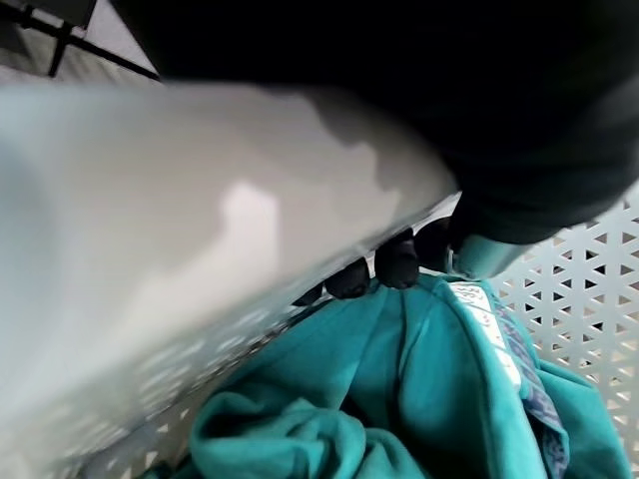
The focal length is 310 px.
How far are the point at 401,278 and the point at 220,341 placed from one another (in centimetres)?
5.8

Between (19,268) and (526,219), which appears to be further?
(526,219)

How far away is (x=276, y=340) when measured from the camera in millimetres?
130

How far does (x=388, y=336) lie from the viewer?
0.420 feet

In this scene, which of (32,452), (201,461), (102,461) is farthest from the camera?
(102,461)

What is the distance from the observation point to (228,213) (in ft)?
0.159

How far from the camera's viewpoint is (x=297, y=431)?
9.4cm

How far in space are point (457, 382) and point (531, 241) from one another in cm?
6.0

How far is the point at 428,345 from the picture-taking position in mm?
125

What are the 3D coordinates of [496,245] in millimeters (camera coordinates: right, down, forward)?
(48, -3, 88)

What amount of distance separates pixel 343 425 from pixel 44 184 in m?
0.090

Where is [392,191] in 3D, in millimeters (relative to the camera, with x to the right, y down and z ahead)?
(14, -14, 66)

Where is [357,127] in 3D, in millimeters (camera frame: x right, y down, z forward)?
(6, -26, 62)

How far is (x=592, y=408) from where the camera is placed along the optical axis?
0.485ft

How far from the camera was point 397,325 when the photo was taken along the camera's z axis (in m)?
0.129

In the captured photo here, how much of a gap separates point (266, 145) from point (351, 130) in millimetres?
19

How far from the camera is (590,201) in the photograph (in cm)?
6.4

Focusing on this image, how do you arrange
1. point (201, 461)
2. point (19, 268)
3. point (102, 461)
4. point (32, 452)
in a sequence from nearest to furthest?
point (19, 268), point (32, 452), point (201, 461), point (102, 461)

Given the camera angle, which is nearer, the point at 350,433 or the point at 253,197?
the point at 253,197

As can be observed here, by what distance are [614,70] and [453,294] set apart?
0.341ft

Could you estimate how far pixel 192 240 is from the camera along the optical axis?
0.149 ft

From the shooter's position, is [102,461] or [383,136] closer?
[383,136]
